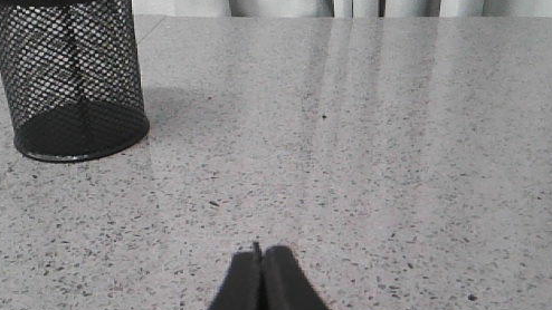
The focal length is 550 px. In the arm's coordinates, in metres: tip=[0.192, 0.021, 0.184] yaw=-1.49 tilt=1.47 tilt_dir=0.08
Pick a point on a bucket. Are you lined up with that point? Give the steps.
Bucket: pixel (67, 60)
Going straight down, the gripper lands: below the picture
Error right in the picture ≈ -0.103 m
Error up in the picture ≈ 0.199 m
Picture right, in the arm's axes = (cos(yaw), sin(yaw)) = (cos(-1.49), sin(-1.49)) = (0.081, -0.997)
Picture up, in the arm's axes = (-sin(yaw), cos(yaw)) = (0.997, 0.081)
Move = error right × picture right + error up × picture up = -0.103 × (0.081, -0.997) + 0.199 × (0.997, 0.081) = (0.190, 0.119) m
Goal = tip + move = (0.192, 0.021) + (0.190, 0.119) = (0.382, 0.140) m
Length of the move = √(0.190² + 0.119²) = 0.224 m
Lined up (within 0.02 m)? 0.224 ≥ 0.02, so no
